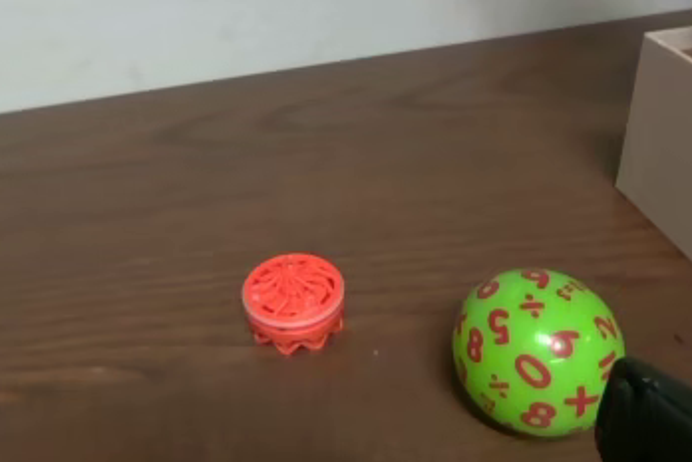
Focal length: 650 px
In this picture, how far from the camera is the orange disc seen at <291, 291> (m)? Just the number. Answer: 0.321
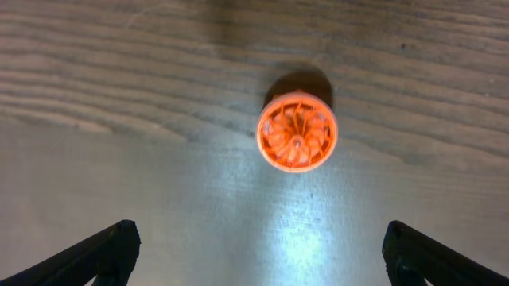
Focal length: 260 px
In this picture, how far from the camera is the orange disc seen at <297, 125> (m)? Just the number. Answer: 0.160
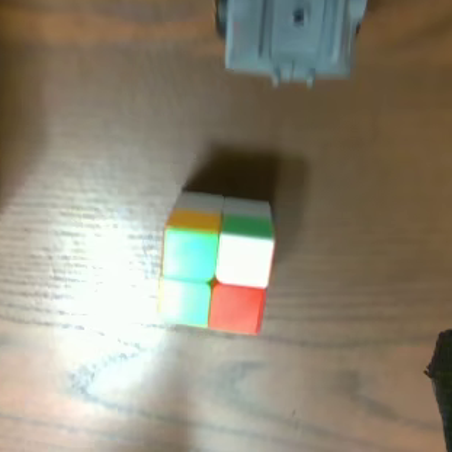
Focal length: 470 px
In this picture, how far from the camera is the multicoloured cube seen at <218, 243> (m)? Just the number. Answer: 0.212
